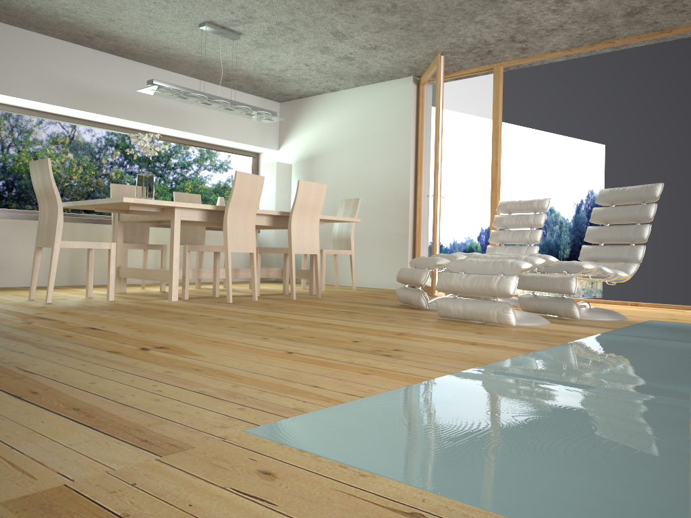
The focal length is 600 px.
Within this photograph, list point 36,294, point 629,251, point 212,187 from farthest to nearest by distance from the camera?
point 212,187, point 36,294, point 629,251

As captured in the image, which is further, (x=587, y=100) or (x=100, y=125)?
(x=100, y=125)

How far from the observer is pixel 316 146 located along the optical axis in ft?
25.5

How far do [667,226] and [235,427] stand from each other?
16.3 ft

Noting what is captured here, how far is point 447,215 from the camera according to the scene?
971 inches

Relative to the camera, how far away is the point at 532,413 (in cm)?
157

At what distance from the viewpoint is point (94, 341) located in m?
2.56

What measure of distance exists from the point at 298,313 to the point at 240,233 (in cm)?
112

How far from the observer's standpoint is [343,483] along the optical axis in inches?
41.7

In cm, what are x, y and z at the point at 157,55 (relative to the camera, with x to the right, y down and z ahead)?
(-200, -197, 636)

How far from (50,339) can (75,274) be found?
3806 mm

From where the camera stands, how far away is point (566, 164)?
5.82 meters

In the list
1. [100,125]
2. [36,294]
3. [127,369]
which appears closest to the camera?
[127,369]

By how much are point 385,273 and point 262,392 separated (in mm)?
5320

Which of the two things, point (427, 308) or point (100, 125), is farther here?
point (100, 125)

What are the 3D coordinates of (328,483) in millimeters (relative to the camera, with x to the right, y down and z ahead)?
(-29, 429, 1060)

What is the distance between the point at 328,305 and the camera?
4.62 metres

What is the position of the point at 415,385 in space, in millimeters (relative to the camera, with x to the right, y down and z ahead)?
(218, 451, 1868)

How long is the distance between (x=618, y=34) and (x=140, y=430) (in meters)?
5.50

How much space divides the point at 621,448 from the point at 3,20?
6.12 metres

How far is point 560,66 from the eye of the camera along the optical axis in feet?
19.3

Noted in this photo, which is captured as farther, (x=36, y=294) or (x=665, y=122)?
(x=665, y=122)

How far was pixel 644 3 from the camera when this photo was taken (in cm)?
473
